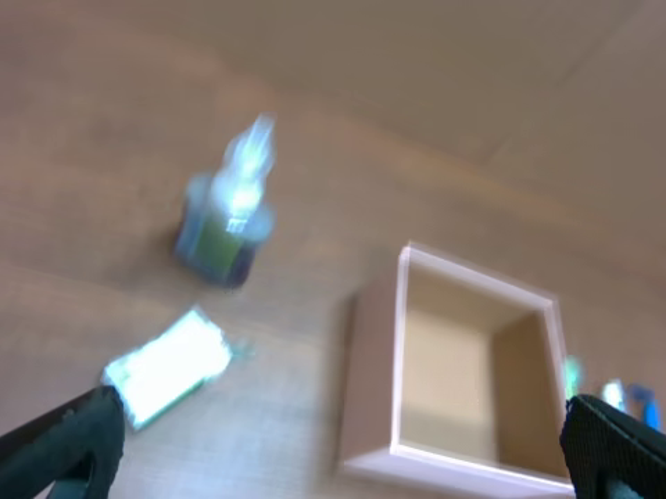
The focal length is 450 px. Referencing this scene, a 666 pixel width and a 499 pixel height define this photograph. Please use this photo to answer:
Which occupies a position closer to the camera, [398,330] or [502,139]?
[398,330]

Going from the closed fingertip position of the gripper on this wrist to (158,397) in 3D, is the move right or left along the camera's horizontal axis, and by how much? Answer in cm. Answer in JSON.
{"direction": "left", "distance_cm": 13.7}

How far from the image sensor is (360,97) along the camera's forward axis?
657mm

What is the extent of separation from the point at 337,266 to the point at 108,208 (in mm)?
246

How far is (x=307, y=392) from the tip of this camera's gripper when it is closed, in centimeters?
35.3

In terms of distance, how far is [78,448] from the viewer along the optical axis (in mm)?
81

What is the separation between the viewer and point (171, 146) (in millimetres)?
517

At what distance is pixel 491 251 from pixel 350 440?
1.198ft

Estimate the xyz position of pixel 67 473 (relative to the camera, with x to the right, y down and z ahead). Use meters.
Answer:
(-0.047, 0.040, 0.080)

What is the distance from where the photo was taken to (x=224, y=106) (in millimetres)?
583

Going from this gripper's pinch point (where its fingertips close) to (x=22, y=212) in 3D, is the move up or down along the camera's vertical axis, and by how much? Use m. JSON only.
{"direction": "up", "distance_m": 0.067}

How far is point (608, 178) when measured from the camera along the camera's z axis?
0.74 m

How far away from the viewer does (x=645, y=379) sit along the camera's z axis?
0.64 metres

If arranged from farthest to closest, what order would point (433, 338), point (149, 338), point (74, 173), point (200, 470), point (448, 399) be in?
1. point (433, 338)
2. point (448, 399)
3. point (74, 173)
4. point (149, 338)
5. point (200, 470)

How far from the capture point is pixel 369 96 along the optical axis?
653mm

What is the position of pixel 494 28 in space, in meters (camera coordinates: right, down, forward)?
(0.202, -0.276, 0.554)

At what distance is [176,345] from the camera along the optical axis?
14.86 inches

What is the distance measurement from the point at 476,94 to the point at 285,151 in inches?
11.27

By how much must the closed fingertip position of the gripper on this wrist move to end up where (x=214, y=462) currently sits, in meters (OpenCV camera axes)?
(-0.099, 0.141, 0.275)

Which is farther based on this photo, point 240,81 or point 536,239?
point 536,239

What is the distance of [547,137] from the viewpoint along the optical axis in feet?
2.25

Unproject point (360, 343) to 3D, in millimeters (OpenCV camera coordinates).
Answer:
(27, 95, 457)

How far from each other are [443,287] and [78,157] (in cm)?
40.0

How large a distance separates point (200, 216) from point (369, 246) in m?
0.24

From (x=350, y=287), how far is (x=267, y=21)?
35.5 centimetres

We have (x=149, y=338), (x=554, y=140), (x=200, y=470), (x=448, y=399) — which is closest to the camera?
(x=200, y=470)
